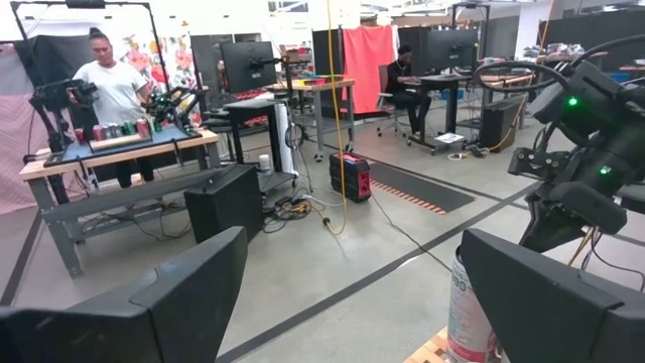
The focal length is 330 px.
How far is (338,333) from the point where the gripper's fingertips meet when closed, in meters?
1.789

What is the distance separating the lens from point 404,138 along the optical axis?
5028mm

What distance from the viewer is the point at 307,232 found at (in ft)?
8.973

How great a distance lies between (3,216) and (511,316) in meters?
4.836

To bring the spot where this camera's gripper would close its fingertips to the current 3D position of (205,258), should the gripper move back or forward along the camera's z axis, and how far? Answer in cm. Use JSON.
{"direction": "back", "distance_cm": 3.0}

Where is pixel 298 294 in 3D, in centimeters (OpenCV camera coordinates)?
(-16.5, 68.7, 203.0)

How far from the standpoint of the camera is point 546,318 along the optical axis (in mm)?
71

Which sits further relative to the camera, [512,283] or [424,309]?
[424,309]

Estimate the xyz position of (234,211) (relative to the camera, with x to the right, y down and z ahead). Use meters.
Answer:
(-0.668, 0.196, 2.395)

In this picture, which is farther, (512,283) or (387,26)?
(387,26)

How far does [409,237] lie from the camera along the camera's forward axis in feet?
8.260

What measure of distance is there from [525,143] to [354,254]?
3254mm

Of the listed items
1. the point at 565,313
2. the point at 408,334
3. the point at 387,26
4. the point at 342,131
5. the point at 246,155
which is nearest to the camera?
the point at 565,313

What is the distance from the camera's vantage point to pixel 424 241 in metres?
2.457

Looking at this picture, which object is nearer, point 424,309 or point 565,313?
point 565,313

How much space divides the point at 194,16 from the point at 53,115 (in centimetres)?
277.0

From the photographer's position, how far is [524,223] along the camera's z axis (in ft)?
8.427

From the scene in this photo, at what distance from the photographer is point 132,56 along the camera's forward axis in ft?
11.125

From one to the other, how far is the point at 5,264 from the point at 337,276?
264.8cm

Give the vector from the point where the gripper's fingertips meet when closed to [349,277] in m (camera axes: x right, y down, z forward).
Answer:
(0.147, 0.594, 2.038)

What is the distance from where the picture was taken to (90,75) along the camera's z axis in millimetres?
2463

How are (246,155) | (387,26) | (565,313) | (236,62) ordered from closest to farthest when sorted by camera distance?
(565,313) → (236,62) → (246,155) → (387,26)

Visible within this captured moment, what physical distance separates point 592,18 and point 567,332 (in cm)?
660.5

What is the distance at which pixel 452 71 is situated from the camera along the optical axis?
398.0 cm

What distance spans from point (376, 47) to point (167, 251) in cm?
460.7

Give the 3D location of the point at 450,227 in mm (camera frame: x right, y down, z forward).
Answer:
(1006, 343, 2610)

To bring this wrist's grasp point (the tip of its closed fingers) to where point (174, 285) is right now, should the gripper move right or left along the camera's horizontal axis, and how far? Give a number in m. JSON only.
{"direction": "left", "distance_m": 0.041}
